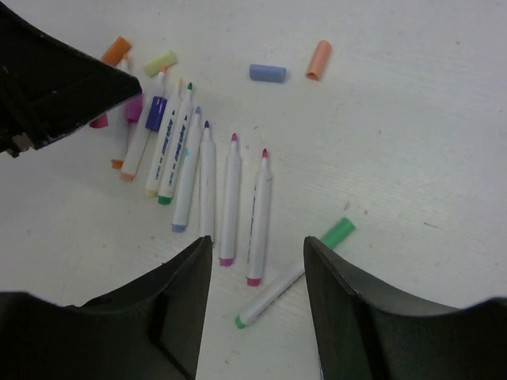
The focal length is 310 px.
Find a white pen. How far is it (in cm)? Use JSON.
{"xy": [233, 166], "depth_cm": 26.7}
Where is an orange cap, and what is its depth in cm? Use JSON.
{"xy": [321, 55], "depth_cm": 25.7}
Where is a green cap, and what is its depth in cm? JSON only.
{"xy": [344, 227], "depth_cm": 24.1}
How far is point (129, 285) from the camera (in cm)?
8.8
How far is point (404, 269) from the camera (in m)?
0.237
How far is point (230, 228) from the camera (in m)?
0.258
